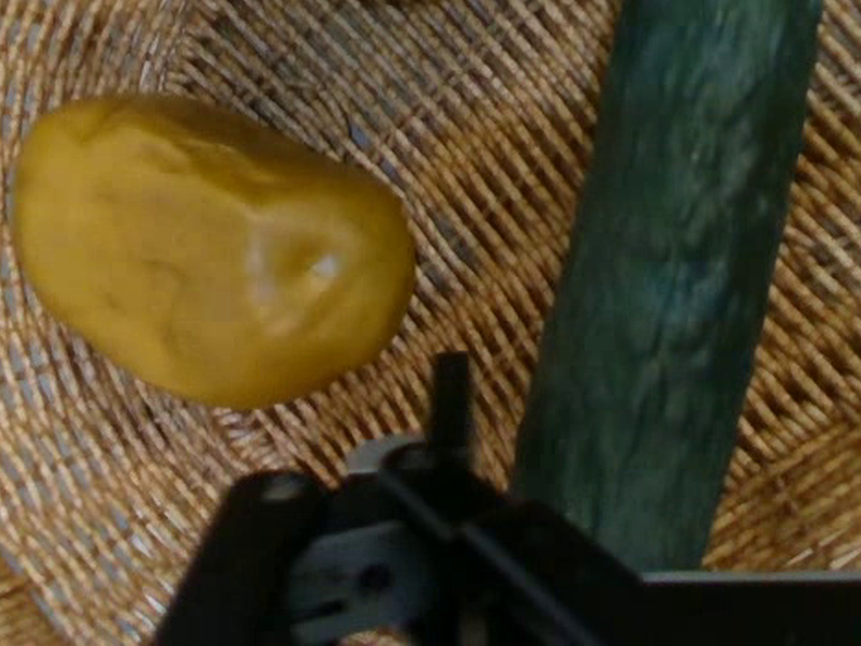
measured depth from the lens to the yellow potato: 229 millimetres
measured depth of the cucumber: 196 millimetres
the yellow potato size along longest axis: 89 millimetres
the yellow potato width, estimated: 62 millimetres
